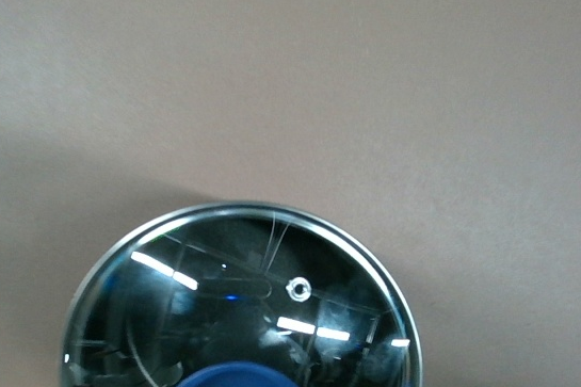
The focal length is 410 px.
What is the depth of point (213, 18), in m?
0.251
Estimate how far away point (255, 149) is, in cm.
26.3
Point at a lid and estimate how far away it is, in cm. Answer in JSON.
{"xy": [214, 284], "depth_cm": 19.4}
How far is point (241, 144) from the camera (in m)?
0.263
